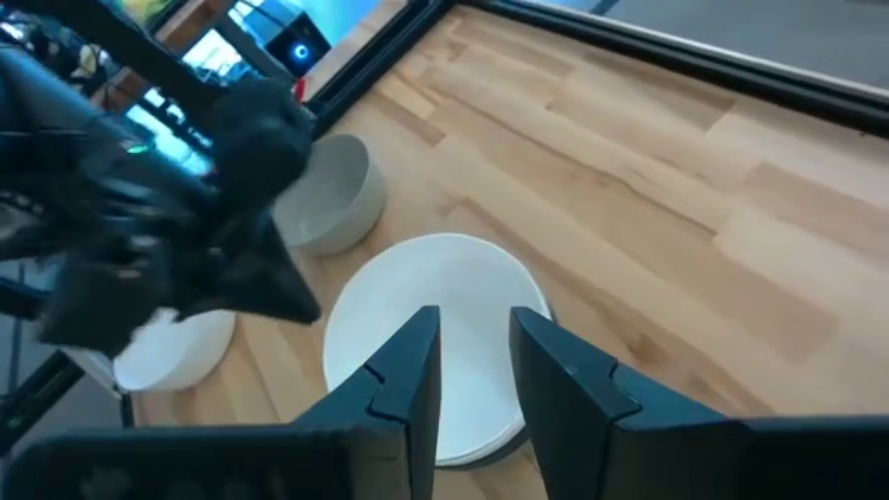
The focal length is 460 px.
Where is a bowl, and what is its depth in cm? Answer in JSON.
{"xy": [328, 209], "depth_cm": 60.0}
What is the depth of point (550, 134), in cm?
49.2
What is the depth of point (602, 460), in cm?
6.3
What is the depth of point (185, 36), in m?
1.502
